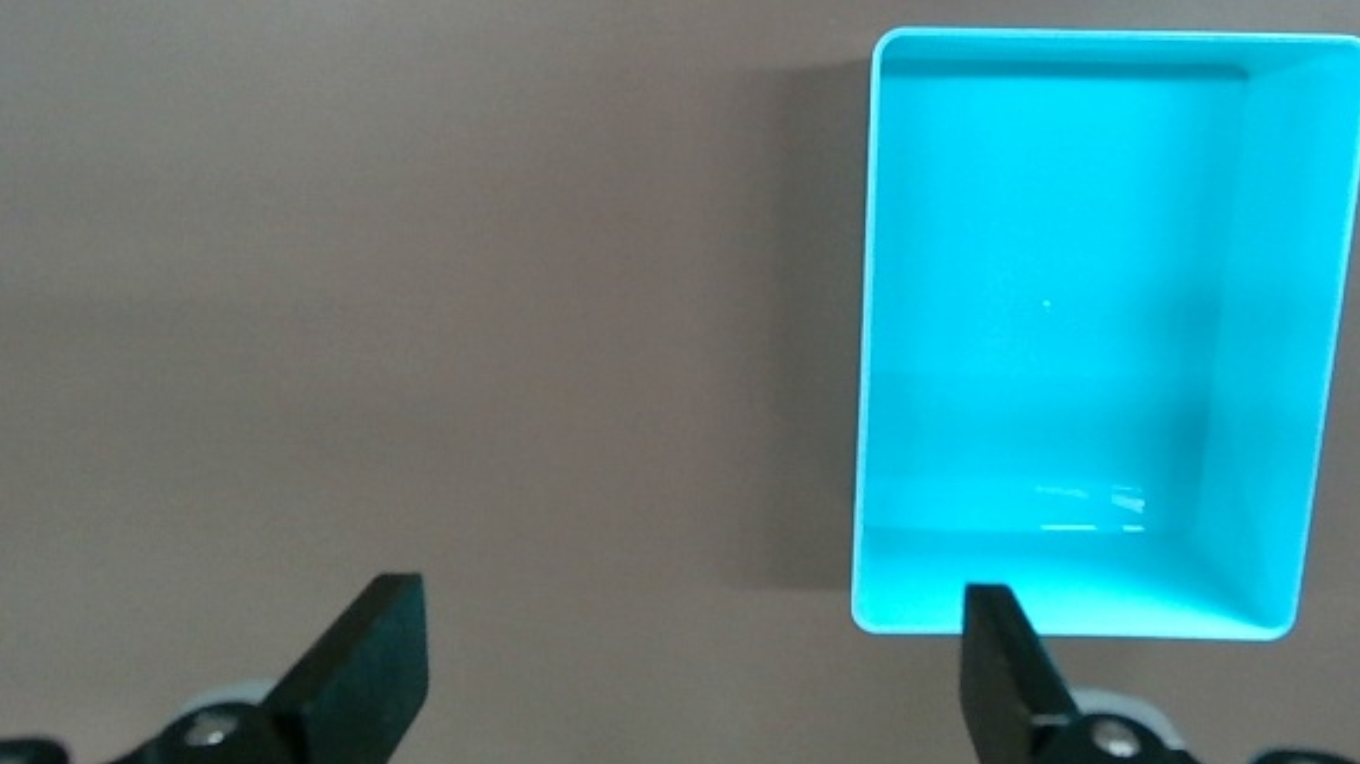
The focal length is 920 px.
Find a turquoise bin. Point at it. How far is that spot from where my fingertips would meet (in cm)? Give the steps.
Where the fingertips would meet: pixel (702, 597), depth ≈ 16.4 cm
Turquoise bin: pixel (1112, 214), depth ≈ 54.9 cm
Forward = object depth - fingertip depth = 54.9 - 16.4 = 38.5 cm
Right of the fingertips ≈ 22.1 cm
Down from the fingertips ≈ -9.0 cm
Total distance = √(forward² + right² + down²) = √(38.5² + 22.1² + (-9.0)²) = 45.3 cm
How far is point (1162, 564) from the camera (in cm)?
56.7
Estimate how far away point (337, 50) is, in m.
0.537
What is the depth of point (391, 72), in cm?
53.9
